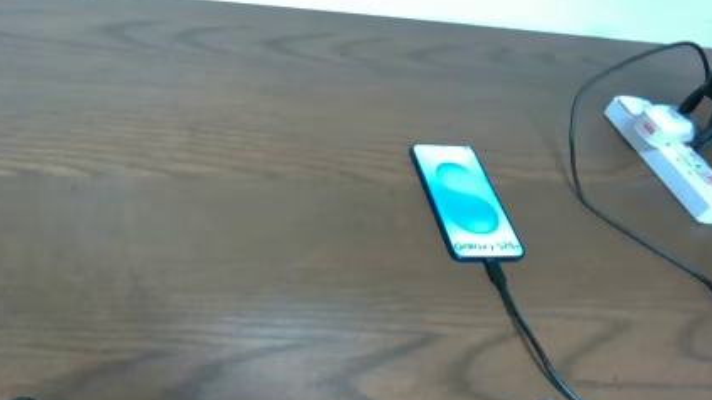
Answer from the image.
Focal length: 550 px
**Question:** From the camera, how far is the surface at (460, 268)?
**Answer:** Maybe 0.512 meters.

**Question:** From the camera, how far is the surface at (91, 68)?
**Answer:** Maybe 0.572 meters.

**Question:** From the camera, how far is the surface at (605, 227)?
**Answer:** Maybe 0.611 meters.

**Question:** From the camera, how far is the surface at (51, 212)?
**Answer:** Maybe 0.429 meters.

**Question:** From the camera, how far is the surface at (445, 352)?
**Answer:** Maybe 0.442 meters.

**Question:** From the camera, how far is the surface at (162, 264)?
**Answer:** Maybe 0.424 meters.

